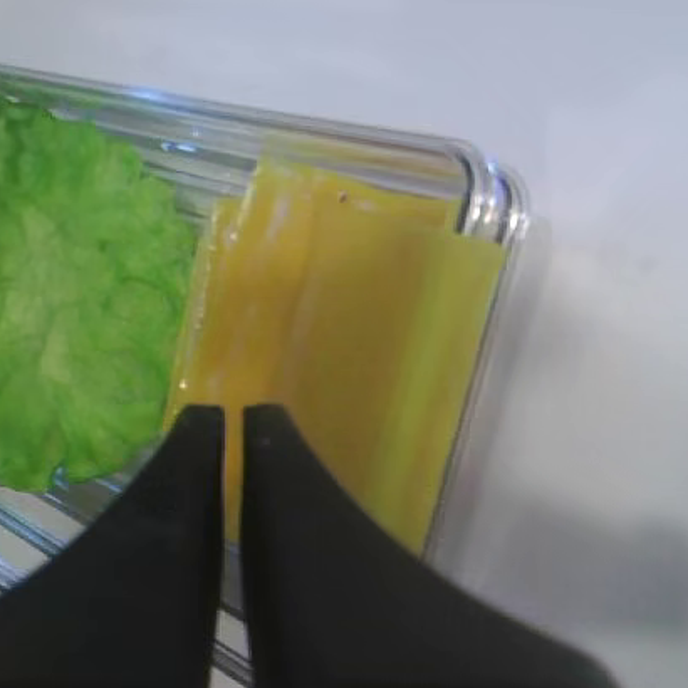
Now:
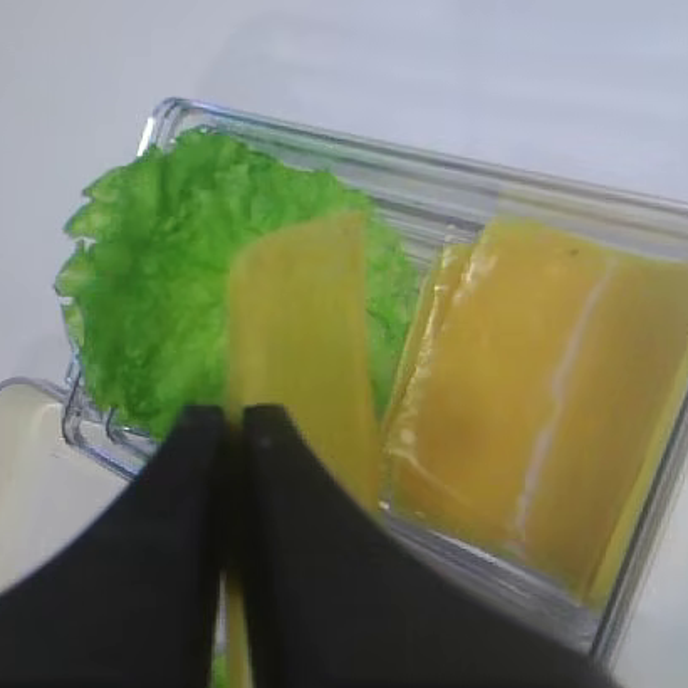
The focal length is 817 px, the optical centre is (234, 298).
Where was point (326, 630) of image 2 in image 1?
on the gripper
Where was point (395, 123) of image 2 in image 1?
[187, 53]
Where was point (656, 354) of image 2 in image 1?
[398, 328]
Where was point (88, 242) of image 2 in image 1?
out of view
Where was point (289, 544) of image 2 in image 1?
on the gripper
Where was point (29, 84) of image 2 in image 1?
out of view
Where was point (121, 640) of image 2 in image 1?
on the gripper
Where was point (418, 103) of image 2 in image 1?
[209, 26]
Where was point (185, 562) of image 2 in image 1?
on the gripper
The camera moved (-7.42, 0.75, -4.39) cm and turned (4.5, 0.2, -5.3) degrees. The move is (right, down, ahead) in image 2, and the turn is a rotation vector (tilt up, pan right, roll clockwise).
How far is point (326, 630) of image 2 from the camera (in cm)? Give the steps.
In image 1: it moves with the camera, so can't triangulate
Depth by eye ≈ 6.1 cm
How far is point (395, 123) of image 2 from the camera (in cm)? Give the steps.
In image 1: (187, 53)
Lens distortion: small
With the camera's turn undone = (187, 53) rotated by (-4.5, -0.2, 5.3) degrees = (205, 118)
Parallax in x = 205 - 395 = -190 px
Pixels from centre = 205 - 234 = -29 px
Depth = (focal length × move right - pixels from centre × move ahead) / parallax = (817 × (-7.42) - (-29) × (-4.39)) / (-190) = (-6062.14 - 127.31) / (-190) = -6189.45 / (-190) = 32.6 cm
